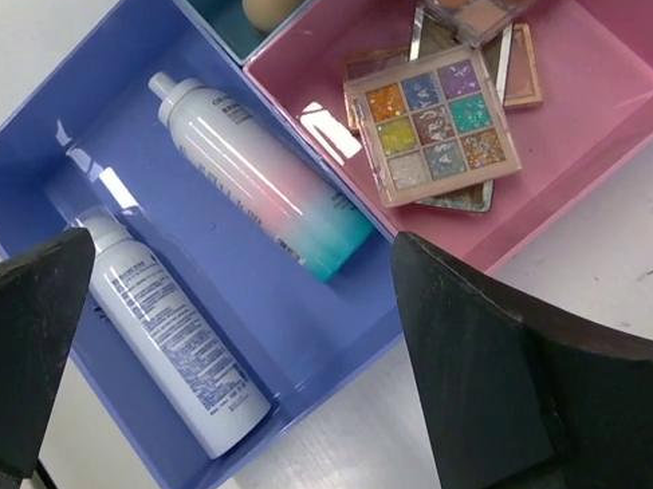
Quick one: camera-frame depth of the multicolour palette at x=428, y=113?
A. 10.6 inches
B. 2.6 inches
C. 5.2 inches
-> A
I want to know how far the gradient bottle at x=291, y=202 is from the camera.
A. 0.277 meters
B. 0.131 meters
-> A
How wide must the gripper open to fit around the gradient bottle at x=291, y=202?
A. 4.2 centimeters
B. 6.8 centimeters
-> A
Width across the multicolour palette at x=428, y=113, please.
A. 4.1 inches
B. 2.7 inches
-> B
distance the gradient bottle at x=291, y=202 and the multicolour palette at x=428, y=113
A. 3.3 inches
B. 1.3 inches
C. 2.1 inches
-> A
